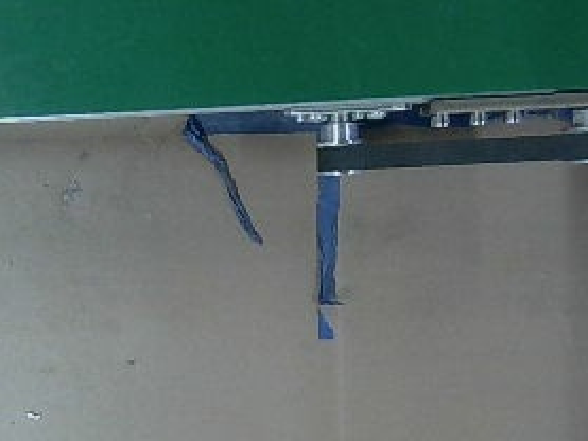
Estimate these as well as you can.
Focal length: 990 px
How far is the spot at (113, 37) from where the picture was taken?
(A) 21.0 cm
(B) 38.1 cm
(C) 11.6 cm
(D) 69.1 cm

B

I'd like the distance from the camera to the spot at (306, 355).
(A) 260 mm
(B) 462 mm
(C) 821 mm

B

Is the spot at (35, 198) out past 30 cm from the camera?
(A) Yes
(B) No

A

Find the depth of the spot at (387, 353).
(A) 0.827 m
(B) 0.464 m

B

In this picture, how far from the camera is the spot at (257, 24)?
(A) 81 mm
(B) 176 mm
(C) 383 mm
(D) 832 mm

C

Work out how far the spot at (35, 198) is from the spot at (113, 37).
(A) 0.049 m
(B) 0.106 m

B

